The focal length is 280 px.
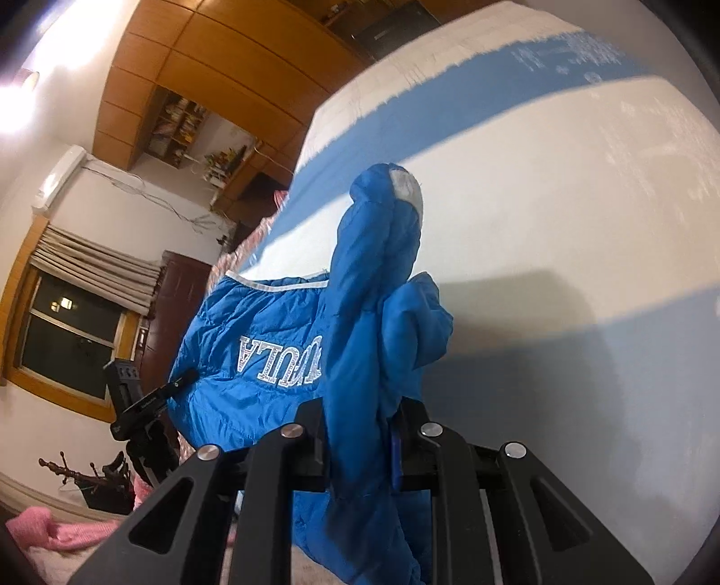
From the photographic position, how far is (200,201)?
8.101 feet

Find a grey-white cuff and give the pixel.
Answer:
[407, 187]

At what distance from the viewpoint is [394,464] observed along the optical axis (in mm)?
72

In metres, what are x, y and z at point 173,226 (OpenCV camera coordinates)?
(-1.878, -0.808, 2.245)

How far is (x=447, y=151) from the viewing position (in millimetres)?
364

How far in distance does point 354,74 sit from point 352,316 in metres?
2.15

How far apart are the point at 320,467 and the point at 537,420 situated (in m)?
0.21

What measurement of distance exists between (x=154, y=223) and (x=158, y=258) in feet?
1.25

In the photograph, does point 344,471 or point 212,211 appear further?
point 212,211

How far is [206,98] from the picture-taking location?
1.43 meters

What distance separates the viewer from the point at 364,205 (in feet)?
0.35

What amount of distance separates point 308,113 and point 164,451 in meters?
2.25

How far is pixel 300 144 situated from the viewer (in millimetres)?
2015

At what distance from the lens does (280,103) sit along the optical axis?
162.2cm

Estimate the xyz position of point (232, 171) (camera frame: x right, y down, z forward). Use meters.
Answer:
(-1.282, -1.364, 2.351)

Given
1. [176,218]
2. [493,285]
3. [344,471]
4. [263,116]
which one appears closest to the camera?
[344,471]

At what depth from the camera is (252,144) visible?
2090 millimetres

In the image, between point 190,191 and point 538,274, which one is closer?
point 538,274
